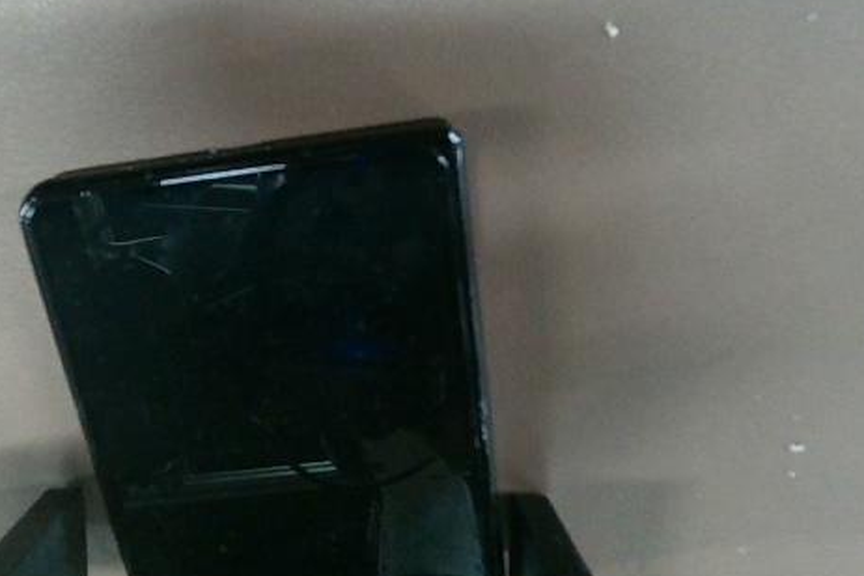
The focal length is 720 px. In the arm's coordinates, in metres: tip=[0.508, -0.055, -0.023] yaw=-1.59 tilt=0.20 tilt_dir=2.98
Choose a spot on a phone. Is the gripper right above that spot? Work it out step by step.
Phone: at (262, 306)
Spot straight below the gripper: (304, 511)
Offset right in the image ≈ -0.002 m
Offset up in the image ≈ 0.064 m
Image right, in the arm's axes = (cos(yaw), sin(yaw)) = (cos(-1.59), sin(-1.59)) = (-0.019, -1.000)
Image up, in the arm's axes = (-sin(yaw), cos(yaw)) = (1.000, -0.019)
Move = offset right * image right + offset up * image up = -0.002 * (-0.019, -1.000) + 0.064 * (1.000, -0.019) = (0.064, 0.001) m
Goal = tip + move = (0.508, -0.055) + (0.064, 0.001) = (0.572, -0.054) m
Length of the move = sqrt(0.064^2 + 0.001^2) = 0.064 m
Lined up (within 0.02 m)? 0.064 >= 0.02, so no
